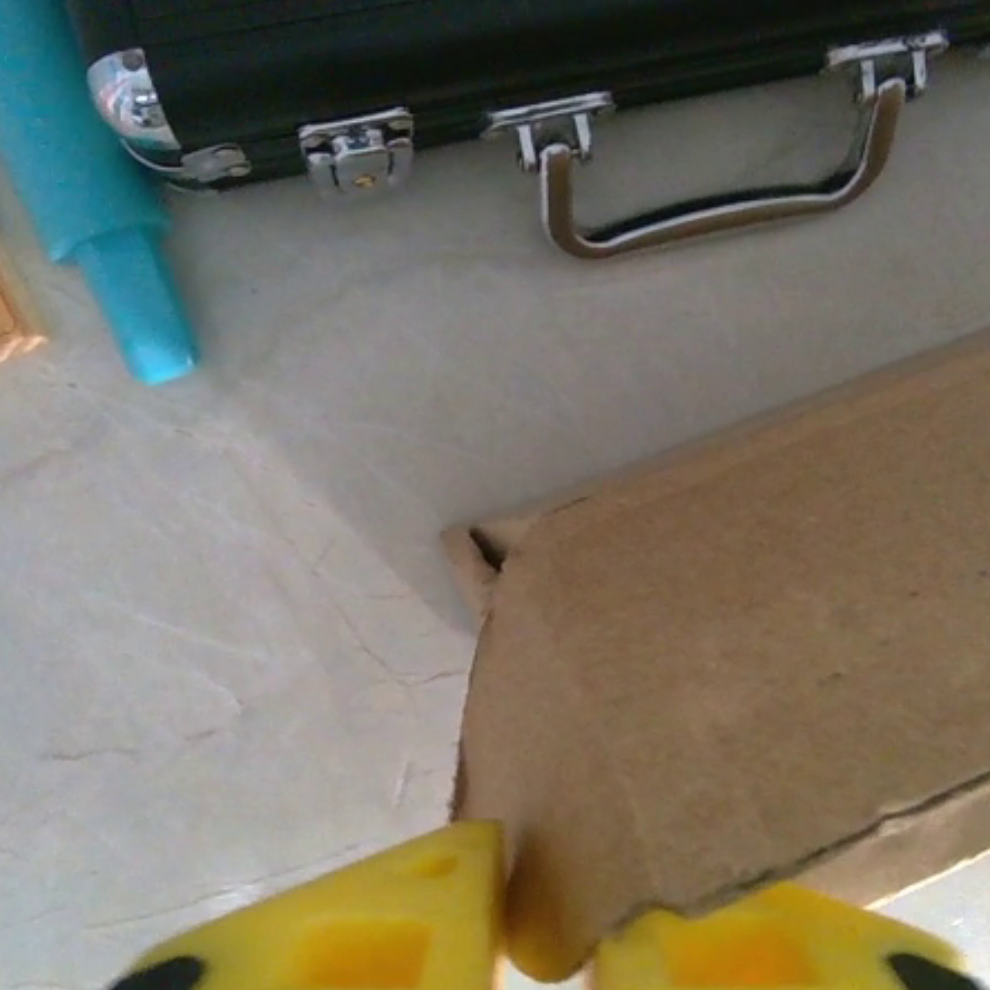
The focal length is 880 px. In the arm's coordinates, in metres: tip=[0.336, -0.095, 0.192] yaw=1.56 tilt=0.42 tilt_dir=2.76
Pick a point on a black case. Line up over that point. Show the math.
Black case: at (195, 76)
Where the gripper would land: (445, 617)
Gap right in the image ≈ -0.053 m
Gap up in the image ≈ 0.124 m
Image right, in the arm's axes = (cos(yaw), sin(yaw)) = (cos(1.56), sin(1.56)) = (0.011, 1.000)
Image up, in the arm's axes = (-sin(yaw), cos(yaw)) = (-1.000, 0.011)
Move = gap right × image right + gap up × image up = -0.053 × (0.011, 1.000) + 0.124 × (-1.000, 0.011) = (-0.125, -0.052) m
New position = tip + move = (0.336, -0.095) + (-0.125, -0.052) = (0.211, -0.147) m
Distance to move = √((-0.125)² + (-0.052)²) = 0.135 m
Lined up to begin with (within 0.02 m)? 0.135 ≥ 0.02, so no
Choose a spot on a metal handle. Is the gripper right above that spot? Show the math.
Metal handle: at (556, 137)
Where the gripper would land: (445, 617)
Gap right in the image ≈ 0.028 m
Gap up in the image ≈ 0.128 m
Image right, in the arm's axes = (cos(yaw), sin(yaw)) = (cos(1.56), sin(1.56)) = (0.011, 1.000)
Image up, in the arm's axes = (-sin(yaw), cos(yaw)) = (-1.000, 0.011)
Move = gap right × image right + gap up × image up = 0.028 × (0.011, 1.000) + 0.128 × (-1.000, 0.011) = (-0.128, 0.029) m
New position = tip + move = (0.336, -0.095) + (-0.128, 0.029) = (0.208, -0.066) m
Distance to move = √((-0.128)² + 0.029²) = 0.131 m
Lined up (within 0.02 m)? 0.131 ≥ 0.02, so no
